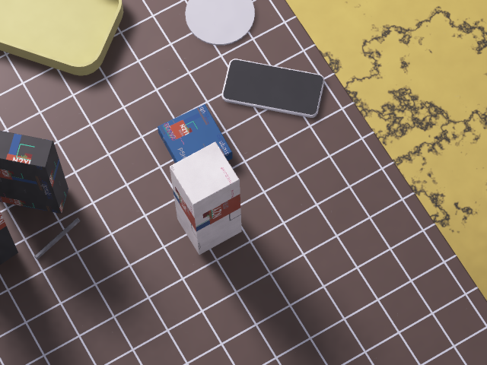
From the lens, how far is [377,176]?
7.512 ft

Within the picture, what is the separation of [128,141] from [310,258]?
320 millimetres

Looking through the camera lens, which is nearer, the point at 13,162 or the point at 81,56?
the point at 13,162

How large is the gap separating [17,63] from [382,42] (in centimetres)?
117.4

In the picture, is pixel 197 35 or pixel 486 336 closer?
pixel 486 336

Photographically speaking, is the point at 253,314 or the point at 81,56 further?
the point at 81,56

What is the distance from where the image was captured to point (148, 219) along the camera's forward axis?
7.448ft

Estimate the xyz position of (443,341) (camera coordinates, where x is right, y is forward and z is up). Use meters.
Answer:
(0.278, 2.197, -0.222)

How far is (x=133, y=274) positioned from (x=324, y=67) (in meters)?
0.42

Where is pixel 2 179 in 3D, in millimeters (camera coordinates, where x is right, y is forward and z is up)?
(-334, 2193, 4)

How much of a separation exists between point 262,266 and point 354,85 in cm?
113.6

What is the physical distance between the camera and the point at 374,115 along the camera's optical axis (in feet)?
10.78

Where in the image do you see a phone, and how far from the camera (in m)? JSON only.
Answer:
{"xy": [273, 88], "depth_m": 2.335}

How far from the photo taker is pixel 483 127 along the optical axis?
10.734 ft

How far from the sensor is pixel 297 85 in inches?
91.97

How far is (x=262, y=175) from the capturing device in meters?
2.29

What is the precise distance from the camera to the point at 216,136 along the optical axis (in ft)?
7.51

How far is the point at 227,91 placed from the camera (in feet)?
7.66
